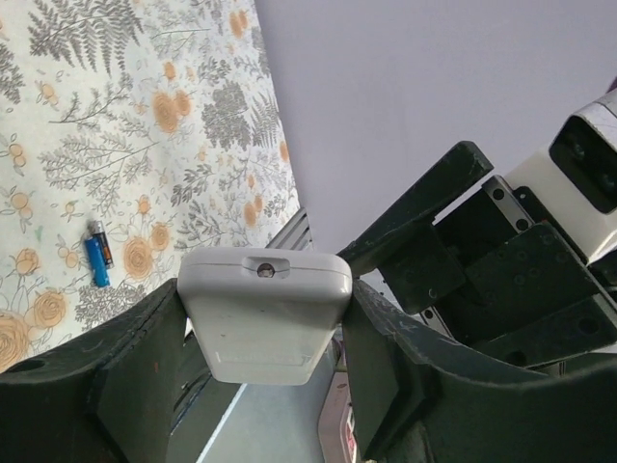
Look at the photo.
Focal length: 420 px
Is the spot at x=120, y=344 in front of the spot at x=185, y=34, as seen from the camera? Return a boolean.
true
Depth of the spot at x=92, y=372 from the viewer?
6.2 centimetres
Between the spot at x=52, y=27 and the spot at x=249, y=154, what's closest to the camera?
the spot at x=52, y=27
How far away from the viewer does the spot at x=374, y=369 sit?
9.9 centimetres
Tell me the distance from the viewpoint to the spot at x=357, y=318.
11.9 centimetres
distance the spot at x=52, y=27 and the spot at x=357, y=318
35.6 centimetres
